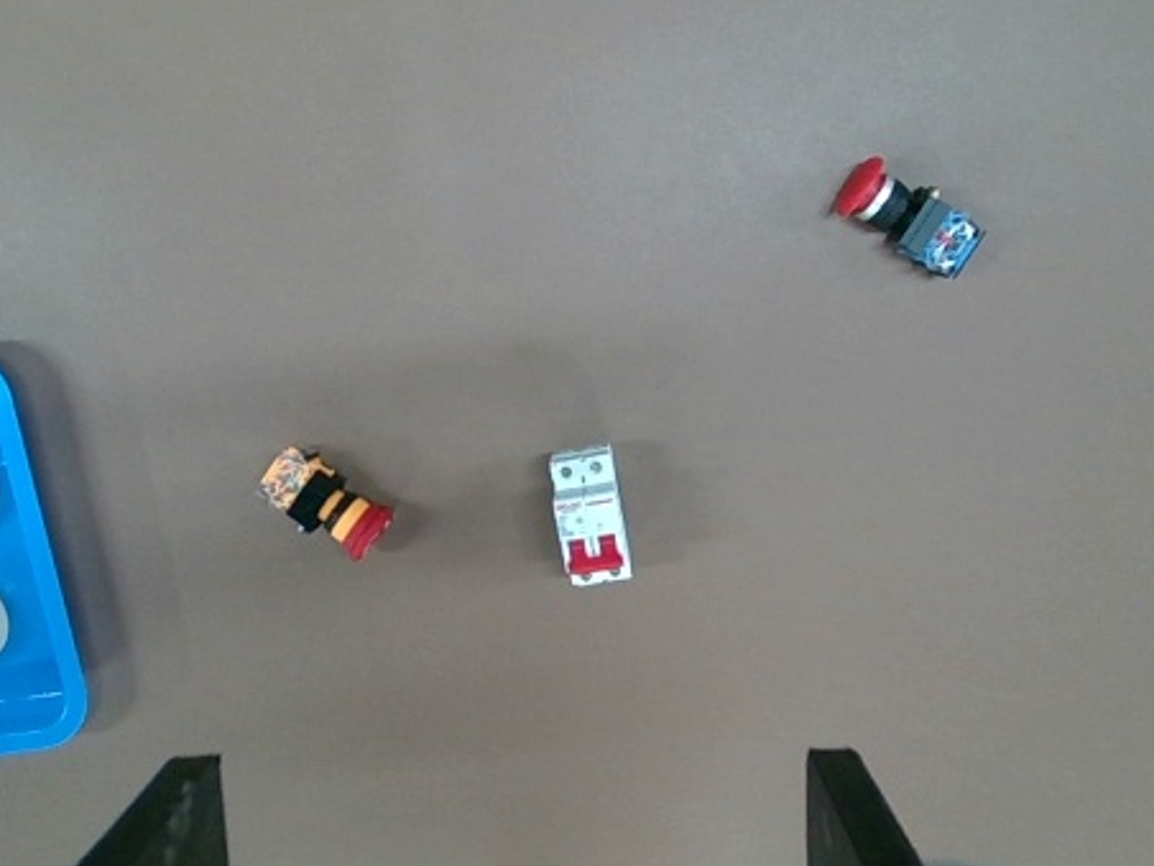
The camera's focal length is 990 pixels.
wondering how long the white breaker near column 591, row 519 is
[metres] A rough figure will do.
0.08

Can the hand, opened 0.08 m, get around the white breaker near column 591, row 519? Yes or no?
yes

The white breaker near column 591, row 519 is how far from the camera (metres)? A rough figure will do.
0.55

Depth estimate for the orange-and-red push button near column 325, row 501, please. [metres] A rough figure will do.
0.59

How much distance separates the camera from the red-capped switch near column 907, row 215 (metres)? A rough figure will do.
0.55

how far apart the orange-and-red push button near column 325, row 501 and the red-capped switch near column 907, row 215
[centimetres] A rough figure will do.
38

